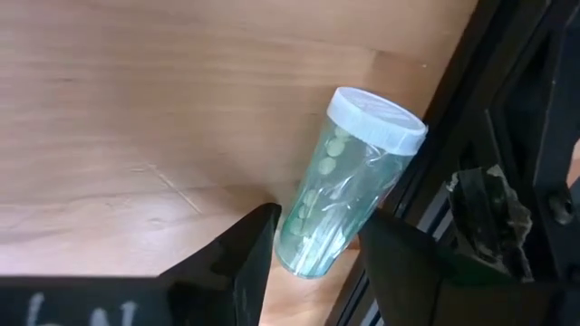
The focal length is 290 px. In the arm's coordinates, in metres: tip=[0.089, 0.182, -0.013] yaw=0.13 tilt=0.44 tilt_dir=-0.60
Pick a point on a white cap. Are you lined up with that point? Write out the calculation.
White cap: at (378, 121)
Where the gripper would land: (317, 212)
Gap right in the image ≈ 0.006 m
Gap up in the image ≈ 0.046 m
Image right, in the arm's axes = (cos(yaw), sin(yaw)) = (cos(0.13), sin(0.13)) = (0.992, 0.130)
Image up, in the arm's axes = (-sin(yaw), cos(yaw)) = (-0.130, 0.992)
Move = gap right × image right + gap up × image up = 0.006 × (0.992, 0.130) + 0.046 × (-0.130, 0.992) = (0.000, 0.046) m
Target = tip + move = (0.089, 0.182) + (0.000, 0.046) = (0.089, 0.228) m
Length of the move = √(0.000² + 0.046²) = 0.046 m
Lined up (within 0.02 m)? 0.046 ≥ 0.02, so no
